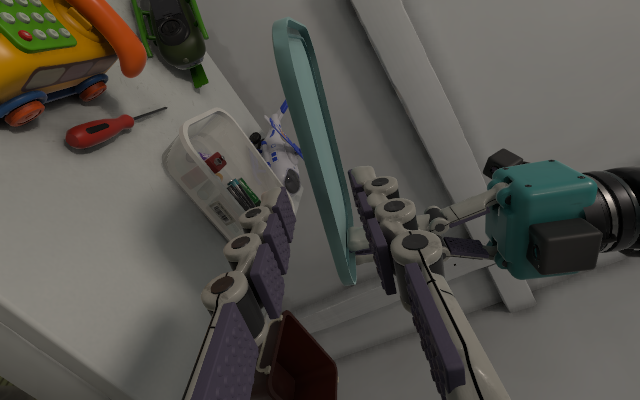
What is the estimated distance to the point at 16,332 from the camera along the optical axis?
0.177m

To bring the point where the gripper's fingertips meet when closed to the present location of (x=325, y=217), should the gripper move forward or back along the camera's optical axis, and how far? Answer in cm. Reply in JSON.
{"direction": "forward", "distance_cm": 3.1}

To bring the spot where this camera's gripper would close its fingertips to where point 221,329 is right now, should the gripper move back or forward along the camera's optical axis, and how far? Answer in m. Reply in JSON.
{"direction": "back", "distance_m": 0.068}

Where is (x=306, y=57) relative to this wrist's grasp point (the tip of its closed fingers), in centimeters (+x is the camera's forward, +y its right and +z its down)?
(10.1, -1.2, -12.4)

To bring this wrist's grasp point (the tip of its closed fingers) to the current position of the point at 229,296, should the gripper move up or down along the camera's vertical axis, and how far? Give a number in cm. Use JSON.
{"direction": "down", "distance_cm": 2.3}

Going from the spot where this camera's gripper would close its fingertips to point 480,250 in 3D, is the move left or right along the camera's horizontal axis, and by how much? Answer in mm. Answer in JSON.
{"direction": "right", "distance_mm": 134}

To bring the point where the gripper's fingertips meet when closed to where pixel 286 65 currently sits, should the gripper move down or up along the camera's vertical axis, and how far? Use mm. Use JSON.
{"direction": "up", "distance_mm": 71}

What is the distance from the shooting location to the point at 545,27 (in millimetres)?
555

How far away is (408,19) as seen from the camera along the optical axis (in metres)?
0.529

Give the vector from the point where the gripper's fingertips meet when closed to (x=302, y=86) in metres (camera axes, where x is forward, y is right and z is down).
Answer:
(0.051, -0.012, -0.081)

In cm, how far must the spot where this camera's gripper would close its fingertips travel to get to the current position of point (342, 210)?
14.0

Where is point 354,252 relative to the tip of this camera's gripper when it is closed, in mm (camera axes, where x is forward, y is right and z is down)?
(110, 29, 39)

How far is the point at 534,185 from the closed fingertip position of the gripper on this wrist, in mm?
165

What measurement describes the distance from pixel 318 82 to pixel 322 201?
14.5cm

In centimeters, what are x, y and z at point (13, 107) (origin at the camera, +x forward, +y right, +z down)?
(19.7, -19.9, -6.0)

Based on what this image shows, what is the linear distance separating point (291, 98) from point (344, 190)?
0.584 ft

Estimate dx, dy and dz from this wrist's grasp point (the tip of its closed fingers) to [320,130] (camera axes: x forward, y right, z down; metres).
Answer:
(0.096, 0.000, -0.063)

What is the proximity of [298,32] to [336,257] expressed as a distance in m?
0.174

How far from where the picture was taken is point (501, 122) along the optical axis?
636mm

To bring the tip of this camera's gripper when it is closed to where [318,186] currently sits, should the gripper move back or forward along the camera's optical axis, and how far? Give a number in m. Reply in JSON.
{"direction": "forward", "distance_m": 0.022}
